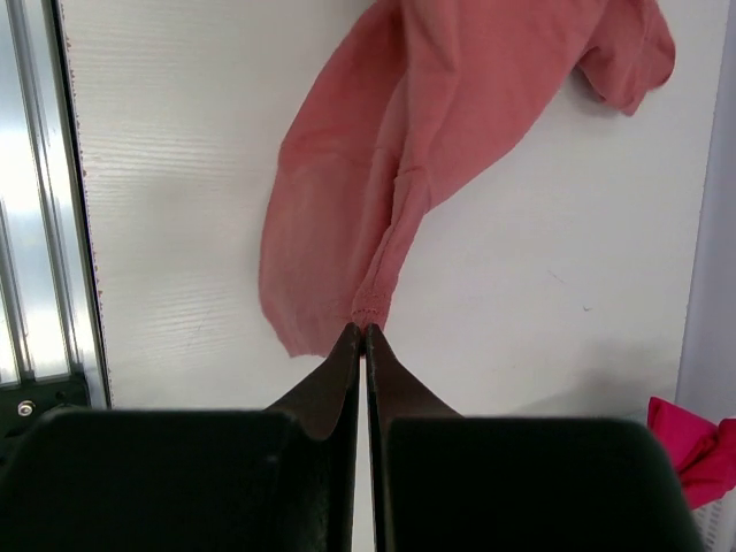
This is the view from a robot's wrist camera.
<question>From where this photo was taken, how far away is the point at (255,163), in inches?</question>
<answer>It's about 13.7 in away.</answer>
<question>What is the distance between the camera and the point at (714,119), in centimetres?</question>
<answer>Approximately 57.4 cm.</answer>
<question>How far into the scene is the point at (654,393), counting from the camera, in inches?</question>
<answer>About 24.7 in from the camera.</answer>
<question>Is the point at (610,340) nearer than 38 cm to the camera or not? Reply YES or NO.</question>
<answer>NO</answer>
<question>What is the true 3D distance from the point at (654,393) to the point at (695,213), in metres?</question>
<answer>roughly 0.253 m</answer>
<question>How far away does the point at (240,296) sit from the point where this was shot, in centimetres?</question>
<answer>That's 36.3 cm.</answer>
